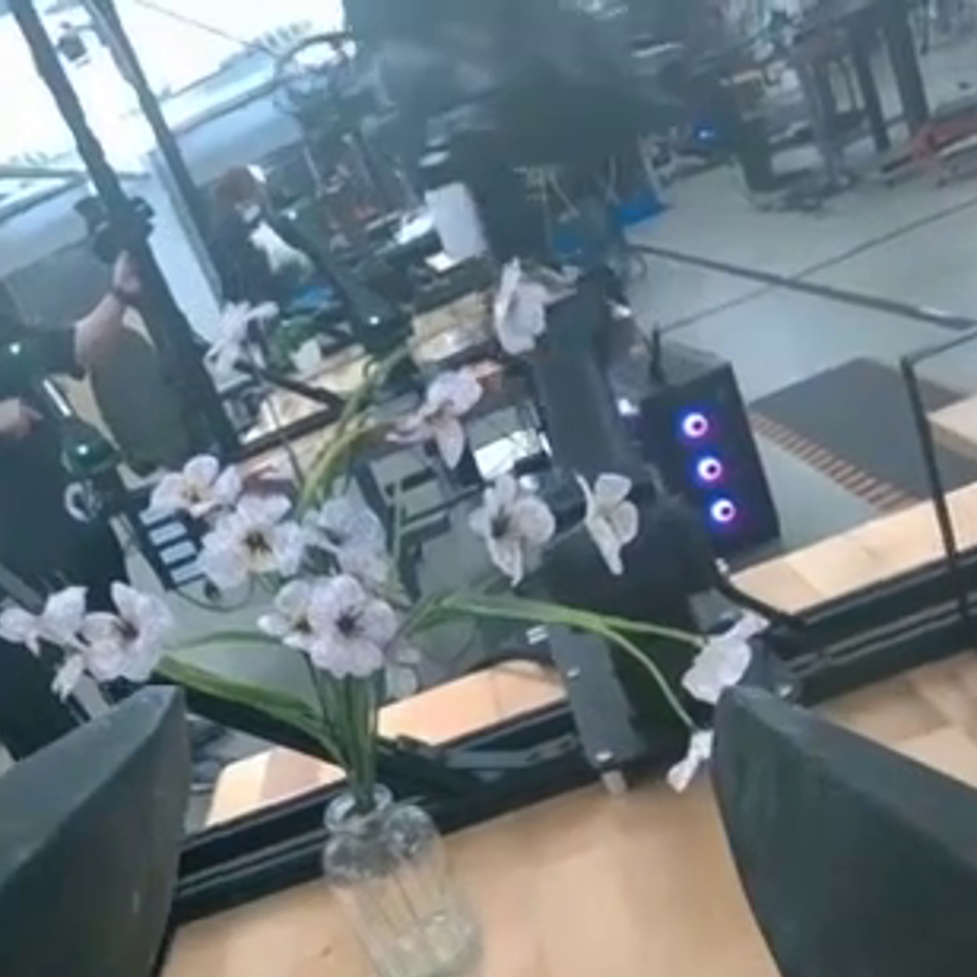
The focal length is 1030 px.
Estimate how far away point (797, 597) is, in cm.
69.3
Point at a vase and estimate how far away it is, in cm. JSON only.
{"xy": [391, 883], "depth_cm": 51.9}
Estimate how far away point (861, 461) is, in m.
2.79
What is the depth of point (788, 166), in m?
4.86
